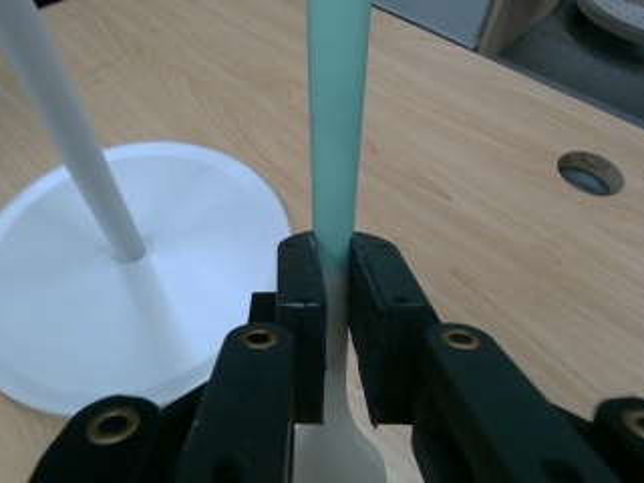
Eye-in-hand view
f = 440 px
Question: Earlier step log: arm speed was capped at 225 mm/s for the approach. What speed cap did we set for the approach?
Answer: The approach speed was capped at 225 mm/s.

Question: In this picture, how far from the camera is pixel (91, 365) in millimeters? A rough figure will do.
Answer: 234 mm

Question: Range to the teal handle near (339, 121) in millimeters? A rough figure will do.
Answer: 81 mm

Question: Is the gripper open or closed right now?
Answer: Closed on an object

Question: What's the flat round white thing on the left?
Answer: A round base with a pole

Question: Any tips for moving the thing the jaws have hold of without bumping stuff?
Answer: Lift straight up, clear of the white pole

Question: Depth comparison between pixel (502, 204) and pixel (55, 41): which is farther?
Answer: pixel (55, 41)

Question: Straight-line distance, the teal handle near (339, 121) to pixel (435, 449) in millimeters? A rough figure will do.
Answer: 58 mm

